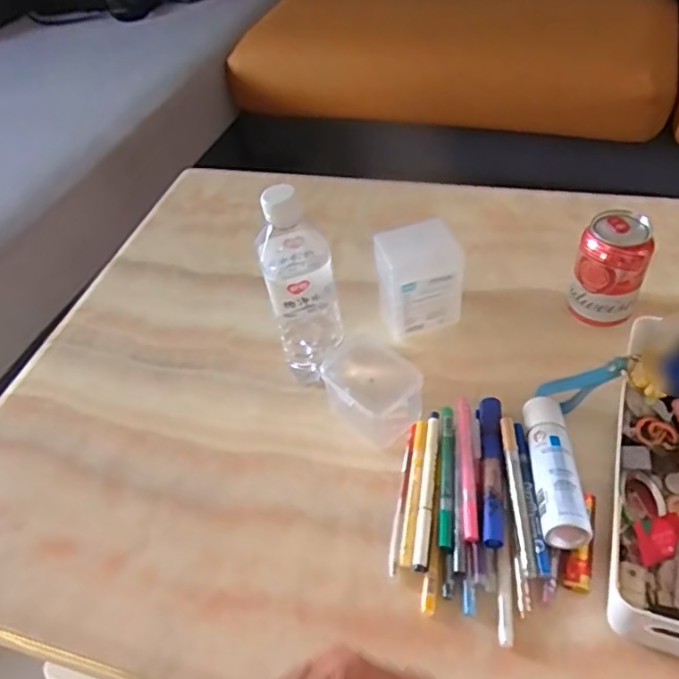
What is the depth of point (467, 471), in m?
0.49
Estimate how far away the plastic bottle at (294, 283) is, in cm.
54.8
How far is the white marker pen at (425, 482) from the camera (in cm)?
49.7
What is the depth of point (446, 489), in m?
0.49
